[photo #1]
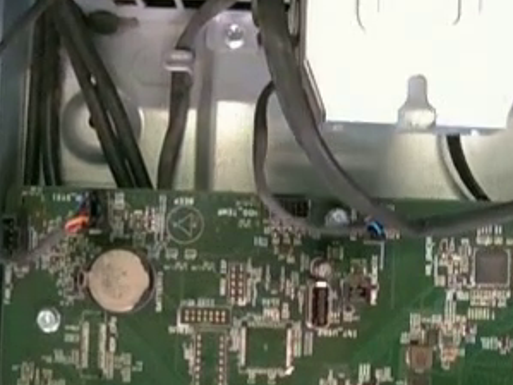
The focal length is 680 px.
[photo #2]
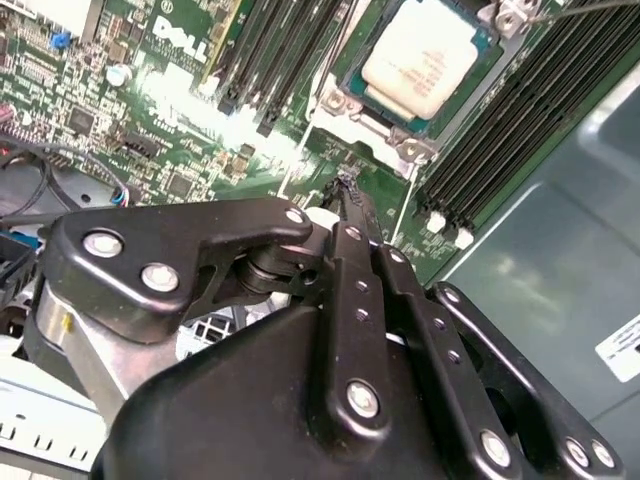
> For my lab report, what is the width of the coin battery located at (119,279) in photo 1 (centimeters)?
Around 2.1 centimeters across.
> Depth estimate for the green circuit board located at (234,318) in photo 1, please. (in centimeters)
I'd say 22.7 centimeters.
